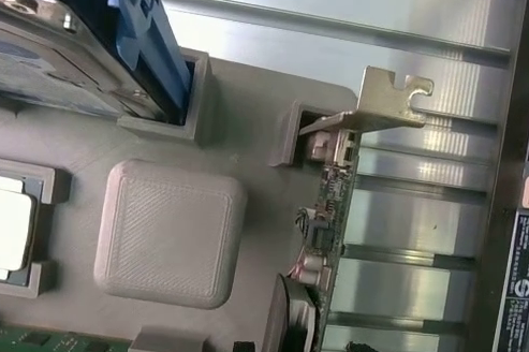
Can I get the width of the grey block @ [171, 222] in inches? Use a full sentence. A gripper closing on the grey block @ [171, 222] needs an opening of about 1.1 inches.
Figure out whether the grey block @ [171, 222] or the silver bracket @ [383, 107] is nearer the camera. Use a full sentence. In this photo, of the silver bracket @ [383, 107] and the grey block @ [171, 222], the one closer to the camera is the grey block.
Not the pixel distance, the real one: how far is the silver bracket @ [383, 107] from the grey block @ [171, 222] in inches? Use a full sentence. The estimated distance from the grey block @ [171, 222] to the silver bracket @ [383, 107] is 2.4 inches.
